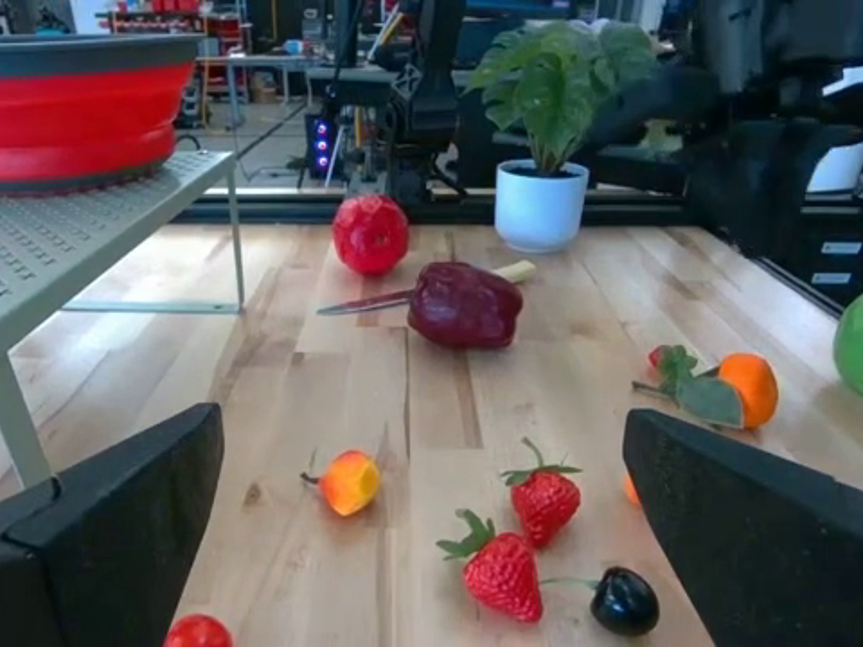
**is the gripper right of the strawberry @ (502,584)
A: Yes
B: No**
B: No

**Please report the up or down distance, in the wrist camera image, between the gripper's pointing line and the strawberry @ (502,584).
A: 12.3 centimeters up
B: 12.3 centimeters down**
B: 12.3 centimeters down

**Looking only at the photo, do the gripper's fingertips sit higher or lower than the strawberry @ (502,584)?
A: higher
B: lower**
A: higher

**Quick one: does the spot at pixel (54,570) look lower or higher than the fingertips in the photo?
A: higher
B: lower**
B: lower

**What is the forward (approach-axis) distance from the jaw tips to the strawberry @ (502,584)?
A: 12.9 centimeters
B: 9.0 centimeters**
B: 9.0 centimeters

